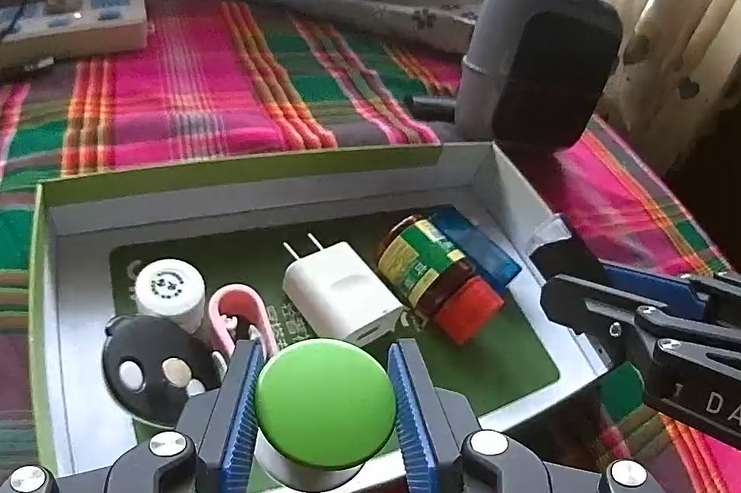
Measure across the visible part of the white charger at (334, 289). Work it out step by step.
True size ≈ 3.4 cm
Edge pixels: (304, 316), (365, 264)
Size in the image = √((365 − 304)² + (316 − 264)²) = 80 px
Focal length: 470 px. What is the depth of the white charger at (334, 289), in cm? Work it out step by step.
Distance from the camera = focal length × true size / size in the image = 470 × 3.4 / 80 = 20.0 cm
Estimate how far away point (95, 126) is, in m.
0.26
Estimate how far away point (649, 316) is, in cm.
12.1
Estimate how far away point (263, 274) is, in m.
0.21
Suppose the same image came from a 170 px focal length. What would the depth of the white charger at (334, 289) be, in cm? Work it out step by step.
Distance from the camera = focal length × true size / size in the image = 170 × 3.4 / 80 = 7.2 cm
